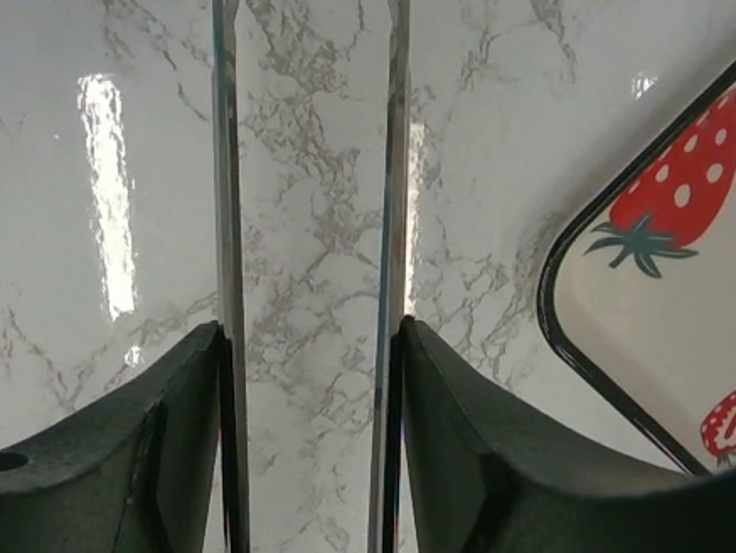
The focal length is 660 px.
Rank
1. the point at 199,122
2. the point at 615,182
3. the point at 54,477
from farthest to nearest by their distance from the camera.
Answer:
1. the point at 615,182
2. the point at 199,122
3. the point at 54,477

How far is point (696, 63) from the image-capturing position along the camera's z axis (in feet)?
0.920

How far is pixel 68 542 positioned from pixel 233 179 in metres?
0.216

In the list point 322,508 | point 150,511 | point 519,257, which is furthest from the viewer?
point 322,508

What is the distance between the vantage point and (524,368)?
1.055 feet

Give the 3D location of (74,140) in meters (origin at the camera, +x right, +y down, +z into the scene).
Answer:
(-0.113, -0.052, 0.244)

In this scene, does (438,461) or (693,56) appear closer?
(438,461)

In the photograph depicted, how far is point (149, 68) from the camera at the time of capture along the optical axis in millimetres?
240

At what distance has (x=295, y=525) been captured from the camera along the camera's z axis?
0.332m

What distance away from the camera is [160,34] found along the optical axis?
23.6 cm

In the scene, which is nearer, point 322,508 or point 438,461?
point 438,461

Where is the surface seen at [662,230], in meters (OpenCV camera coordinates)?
(0.131, -0.021, 0.303)

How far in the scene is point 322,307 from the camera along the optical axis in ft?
0.952

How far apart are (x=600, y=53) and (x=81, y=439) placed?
10.05 inches

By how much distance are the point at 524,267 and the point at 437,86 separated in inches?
3.58

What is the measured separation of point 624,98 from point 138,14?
197 millimetres

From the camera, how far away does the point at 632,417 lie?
1.058 ft

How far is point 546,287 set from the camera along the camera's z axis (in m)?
0.286

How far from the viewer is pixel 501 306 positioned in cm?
30.6

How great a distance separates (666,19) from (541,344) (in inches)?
5.86

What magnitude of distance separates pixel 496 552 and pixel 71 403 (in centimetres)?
25.8

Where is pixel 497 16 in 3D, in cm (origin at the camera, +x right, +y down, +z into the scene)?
(5.0, -10.1, 25.8)

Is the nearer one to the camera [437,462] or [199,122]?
[437,462]
